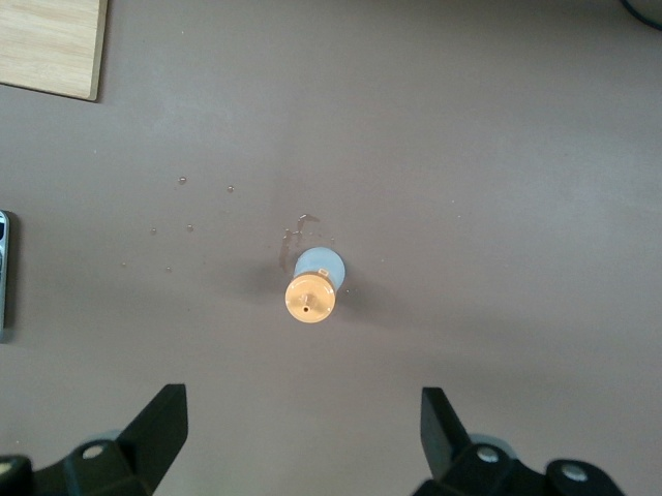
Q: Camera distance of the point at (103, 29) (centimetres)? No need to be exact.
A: ~54cm
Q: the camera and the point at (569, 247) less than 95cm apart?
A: yes
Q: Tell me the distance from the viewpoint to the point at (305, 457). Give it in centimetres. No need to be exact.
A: ~62cm
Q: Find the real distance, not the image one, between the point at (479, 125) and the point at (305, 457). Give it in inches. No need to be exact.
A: ~22in
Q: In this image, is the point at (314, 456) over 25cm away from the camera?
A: yes
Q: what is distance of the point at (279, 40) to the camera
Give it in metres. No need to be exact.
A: ~0.54m
